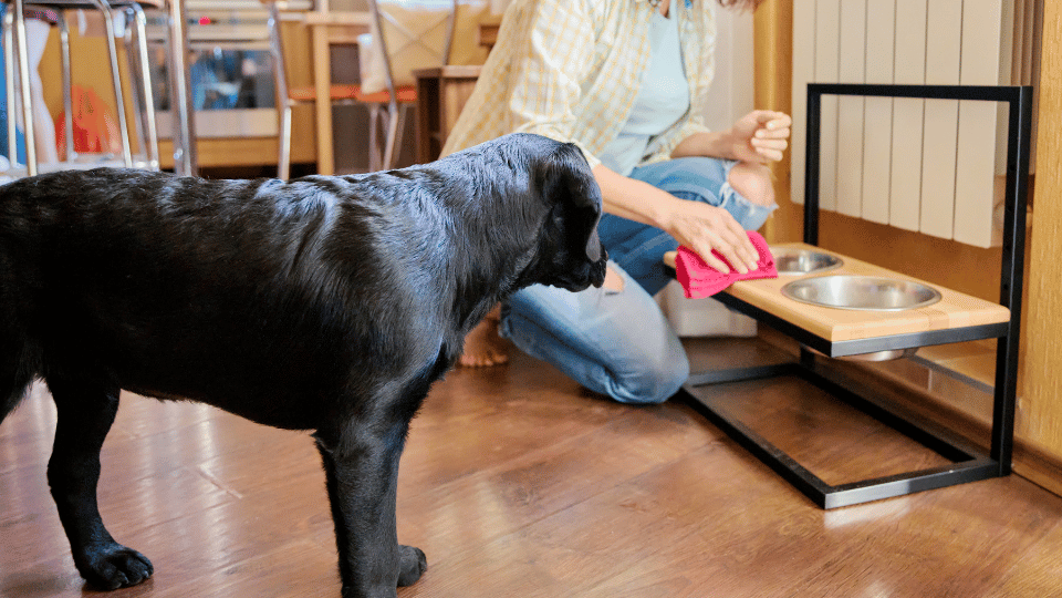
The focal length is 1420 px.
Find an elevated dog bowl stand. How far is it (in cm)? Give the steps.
Location: (889, 326)
Opposite edges: (813, 498), (996, 86)
Size in the image = sqrt((996 - 813)^2 + (498 - 86)^2) = 451 px
Physical size: about 57.2 cm
Distance from the camera = focal length * physical size / size in the image = 1420 * 57.2 / 451 = 180.1 cm
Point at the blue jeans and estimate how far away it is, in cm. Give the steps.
Location: (630, 315)
Opposite edges: (568, 374), (727, 162)
Size in the image = sqrt((727 - 568)^2 + (374 - 162)^2) = 265 px
Physical size: about 40.2 cm
Distance from the camera = focal length * physical size / size in the image = 1420 * 40.2 / 265 = 215.4 cm
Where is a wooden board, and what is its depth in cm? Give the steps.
Location: (865, 320)
Opposite edges: (724, 291), (1009, 318)
Size in the image = sqrt((1009 - 724)^2 + (318 - 291)^2) = 286 px
Physical size: about 35.8 cm
Distance from the camera = focal length * physical size / size in the image = 1420 * 35.8 / 286 = 177.7 cm
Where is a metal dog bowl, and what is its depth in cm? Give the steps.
Location: (862, 292)
Opposite edges: (782, 289), (939, 297)
Size in the image = sqrt((939 - 782)^2 + (297 - 289)^2) = 157 px
Physical size: about 21.8 cm
Distance from the camera = focal length * physical size / size in the image = 1420 * 21.8 / 157 = 197.2 cm
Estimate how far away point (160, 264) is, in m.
1.416
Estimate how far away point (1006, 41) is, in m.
1.884
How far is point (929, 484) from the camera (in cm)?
181.4
